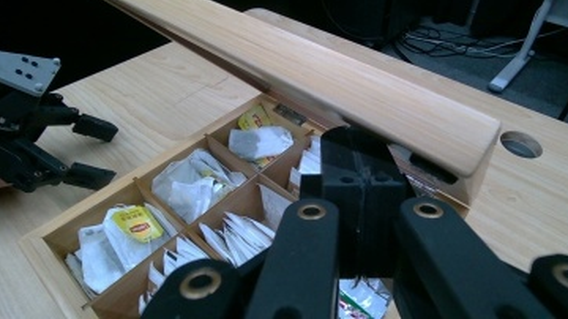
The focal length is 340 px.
Can the hand, opened 2 inches, get around the yellow tag at x=138, y=223? Yes or no? Answer: yes
